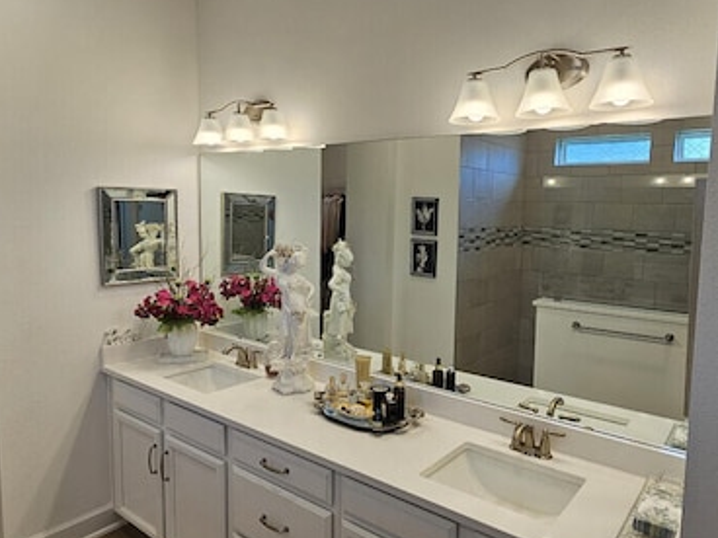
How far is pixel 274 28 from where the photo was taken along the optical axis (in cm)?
259

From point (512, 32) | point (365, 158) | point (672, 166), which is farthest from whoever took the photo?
point (365, 158)

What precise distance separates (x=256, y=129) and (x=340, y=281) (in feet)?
2.99

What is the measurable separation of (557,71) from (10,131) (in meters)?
2.24

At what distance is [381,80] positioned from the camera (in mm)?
2183

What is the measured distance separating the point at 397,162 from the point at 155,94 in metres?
1.45

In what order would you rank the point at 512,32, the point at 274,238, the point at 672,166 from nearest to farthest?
the point at 672,166, the point at 512,32, the point at 274,238

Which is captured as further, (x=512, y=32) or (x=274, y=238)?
(x=274, y=238)

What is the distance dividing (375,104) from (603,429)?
1.54 m

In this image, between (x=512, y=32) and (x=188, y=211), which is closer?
(x=512, y=32)

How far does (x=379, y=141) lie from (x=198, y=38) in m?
1.41

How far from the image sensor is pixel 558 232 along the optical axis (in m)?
1.72

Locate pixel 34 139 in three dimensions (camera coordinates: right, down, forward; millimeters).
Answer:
(-1397, -572, 2466)

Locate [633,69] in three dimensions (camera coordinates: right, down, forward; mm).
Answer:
(805, -586, 1434)

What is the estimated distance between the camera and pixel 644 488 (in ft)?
4.59

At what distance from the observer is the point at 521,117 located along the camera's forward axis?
1750 millimetres

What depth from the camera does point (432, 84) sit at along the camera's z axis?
2008mm

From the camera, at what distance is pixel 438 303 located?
6.73 ft

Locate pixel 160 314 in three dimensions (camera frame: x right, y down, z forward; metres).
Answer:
(-0.95, 0.22, 2.71)

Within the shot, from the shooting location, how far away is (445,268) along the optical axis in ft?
6.65

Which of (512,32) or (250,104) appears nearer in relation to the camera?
(512,32)

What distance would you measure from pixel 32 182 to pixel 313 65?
134cm

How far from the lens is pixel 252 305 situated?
2779 mm
